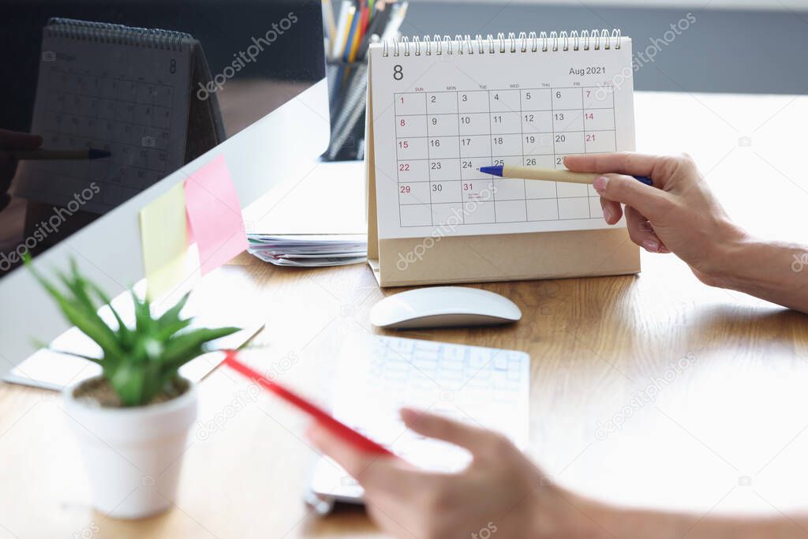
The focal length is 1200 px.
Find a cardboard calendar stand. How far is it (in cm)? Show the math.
Position in the image: (491, 250)
Endpoints: (368, 236), (639, 267)
Size in pixels = √((639 - 368)² + (267 - 236)²) = 273 px
True size ≈ 22.7 cm
Depth = focal length × true size / size in pixels = 1200 × 22.7 / 273 = 99.8 cm
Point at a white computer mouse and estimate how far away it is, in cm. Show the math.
Position in the image: (443, 308)
Endpoints: (370, 310), (517, 307)
Size in pixels = √((517 - 370)² + (310 - 307)²) = 147 px
True size ≈ 11.3 cm
Depth = focal length × true size / size in pixels = 1200 × 11.3 / 147 = 92.2 cm
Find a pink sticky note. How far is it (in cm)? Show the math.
Position in the image: (215, 215)
Endpoints: (209, 162), (221, 265)
Size in pixels = √((221 - 209)² + (265 - 162)²) = 104 px
True size ≈ 8.0 cm
Depth = focal length × true size / size in pixels = 1200 × 8.0 / 104 = 92.3 cm
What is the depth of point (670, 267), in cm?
103.2
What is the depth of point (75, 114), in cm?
70.7
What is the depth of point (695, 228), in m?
0.948
